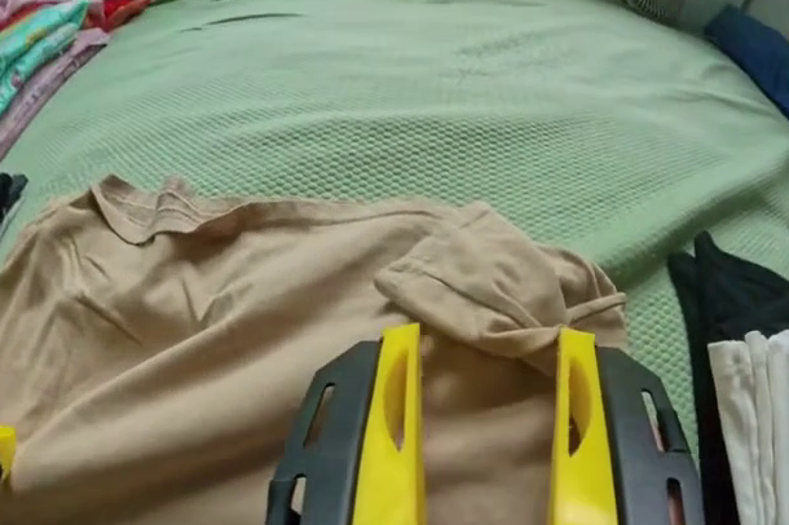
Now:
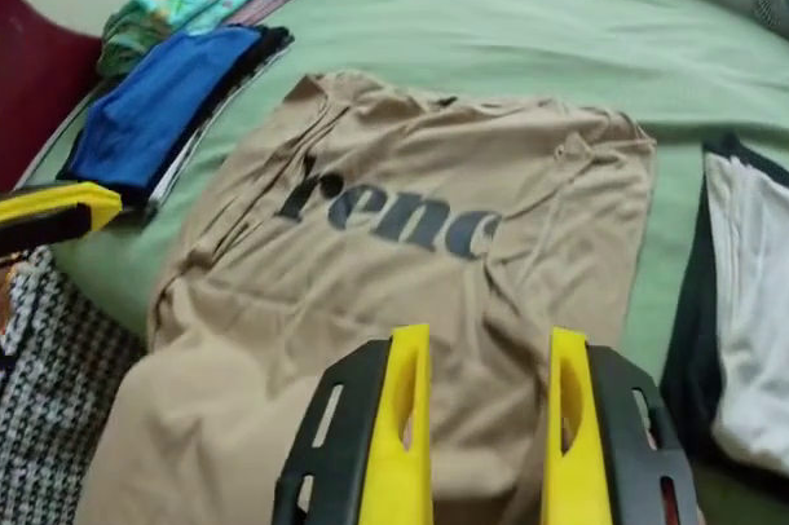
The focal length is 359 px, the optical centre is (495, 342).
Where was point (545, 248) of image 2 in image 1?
out of view
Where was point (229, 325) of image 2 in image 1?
out of view
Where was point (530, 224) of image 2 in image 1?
out of view
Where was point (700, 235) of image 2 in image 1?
[712, 484]
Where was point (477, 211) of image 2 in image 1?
out of view
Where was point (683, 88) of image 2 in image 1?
[606, 144]
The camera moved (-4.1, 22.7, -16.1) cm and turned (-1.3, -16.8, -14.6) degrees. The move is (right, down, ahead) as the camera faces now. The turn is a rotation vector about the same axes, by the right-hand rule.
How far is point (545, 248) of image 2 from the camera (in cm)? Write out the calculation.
Same point in image 1: out of view, so can't triangulate
Depth ≈ 30.9 cm
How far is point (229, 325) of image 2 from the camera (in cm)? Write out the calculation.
Same point in image 1: out of view, so can't triangulate
Depth ≈ 28.5 cm
